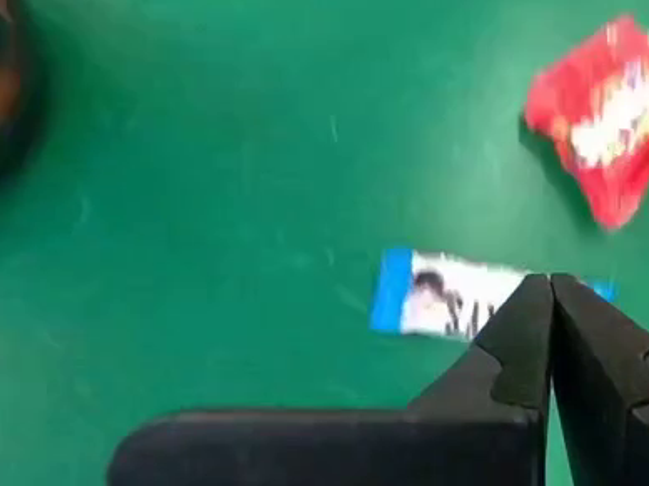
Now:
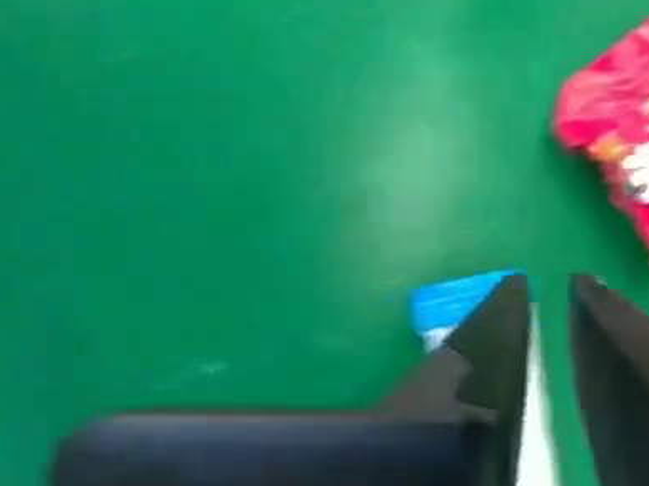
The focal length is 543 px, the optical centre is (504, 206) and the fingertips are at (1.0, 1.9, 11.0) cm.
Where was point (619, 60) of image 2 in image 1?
[576, 63]
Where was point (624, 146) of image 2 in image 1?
[575, 128]
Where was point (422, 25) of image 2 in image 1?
[429, 38]
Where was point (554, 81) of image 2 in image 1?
[528, 80]
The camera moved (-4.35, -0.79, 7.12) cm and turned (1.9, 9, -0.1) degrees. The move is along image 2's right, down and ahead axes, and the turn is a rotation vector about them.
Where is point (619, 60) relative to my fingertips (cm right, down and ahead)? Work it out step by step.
In image 1: (576, 63)
Lens distortion: small
With the camera's turn undone = (576, 63) rotated by (-1.9, -9, 0.1) degrees = (490, 83)
Disparity in x = 490 - 619 = -129 px
Pixels from centre = 490 - 504 = -14 px
Depth = (focal length * move right - pixels from centre * move ahead) / disparity = (543 * (-4.35) - (-14) * 7.12) / (-129) = (-2362.05 - (-99.68)) / (-129) = -2262.37 / (-129) = 17.5 cm
Right of the camera = (x - centre x) * depth / focal length = (619 - 504) * 17.5 / 543 = 3.7 cm
Down from the camera = (y - centre y) * depth / focal length = (60 - 206) * 17.5 / 543 = -4.7 cm
From the fingertips = (right, down, depth) - fingertips = (3.7, -4.7, 17.5) - (1.0, 1.9, 11.0) = (2.7, -6.6, 6.5) cm
Would closing now pinch that exact spot? no
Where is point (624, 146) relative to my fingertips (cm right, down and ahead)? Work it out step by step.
In image 1: (575, 128)
Lens distortion: small
With the camera's turn undone = (575, 128) rotated by (-1.9, -9, 0.1) degrees = (489, 147)
Disparity in x = 489 - 624 = -135 px
Pixels from centre = 489 - 504 = -15 px
Depth = (focal length * move right - pixels from centre * move ahead) / disparity = (543 * (-4.35) - (-15) * 7.12) / (-135) = (-2362.05 - (-106.8)) / (-135) = -2255.25 / (-135) = 16.7 cm
Right of the camera = (x - centre x) * depth / focal length = (624 - 504) * 16.7 / 543 = 3.7 cm
Down from the camera = (y - centre y) * depth / focal length = (146 - 206) * 16.7 / 543 = -1.8 cm
From the fingertips = (right, down, depth) - fingertips = (3.7, -1.8, 16.7) - (1.0, 1.9, 11.0) = (2.7, -3.7, 5.7) cm
Would closing now pinch that exact spot? no
